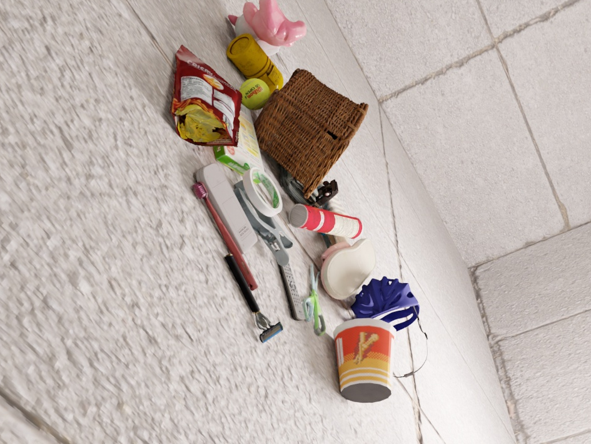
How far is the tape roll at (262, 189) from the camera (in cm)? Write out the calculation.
Edges: (246, 171), (278, 213)
Real size across the view ≈ 9.4 cm
Size in pixels = √((278 - 246)² + (213 - 171)²) = 53 px
Focal length ≈ 570 px
Distance from the camera = focal length × real size / size in pixels = 570 × 9.4 / 53 = 101.1 cm
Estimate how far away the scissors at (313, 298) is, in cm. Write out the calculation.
Edges: (309, 265), (321, 335)
Real size across the view ≈ 14.0 cm
Size in pixels = √((321 - 309)² + (335 - 265)²) = 71 px
Distance from the camera = focal length × real size / size in pixels = 570 × 14.0 / 71 = 112.4 cm
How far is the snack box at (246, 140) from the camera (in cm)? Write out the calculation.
Edges: (241, 104), (257, 168)
Real size across the view ≈ 12.3 cm
Size in pixels = √((257 - 241)² + (168 - 104)²) = 66 px
Distance from the camera = focal length × real size / size in pixels = 570 × 12.3 / 66 = 106.2 cm
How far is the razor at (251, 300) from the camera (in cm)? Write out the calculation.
Edges: (229, 254), (267, 341)
Real size across the view ≈ 14.6 cm
Size in pixels = √((267 - 229)² + (341 - 254)²) = 95 px
Distance from the camera = focal length × real size / size in pixels = 570 × 14.6 / 95 = 87.6 cm
